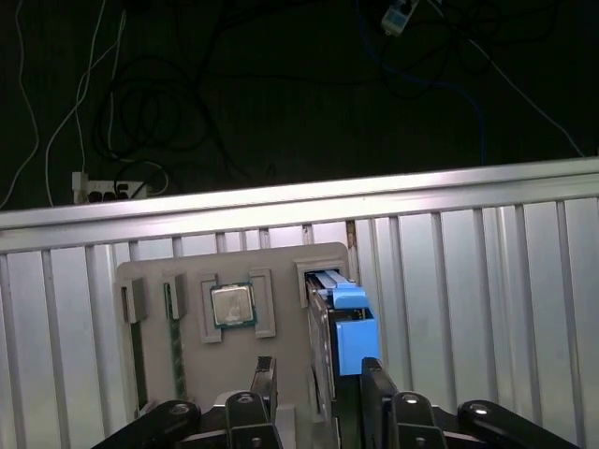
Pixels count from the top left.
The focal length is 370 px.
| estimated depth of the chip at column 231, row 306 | 32 cm. |
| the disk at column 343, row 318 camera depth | 18 cm. |
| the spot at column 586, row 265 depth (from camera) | 34 cm. |
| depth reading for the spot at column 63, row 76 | 116 cm. |
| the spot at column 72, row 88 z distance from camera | 116 cm. |
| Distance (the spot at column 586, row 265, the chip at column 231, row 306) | 33 cm. |
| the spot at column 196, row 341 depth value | 33 cm. |
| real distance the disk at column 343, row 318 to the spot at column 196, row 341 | 19 cm. |
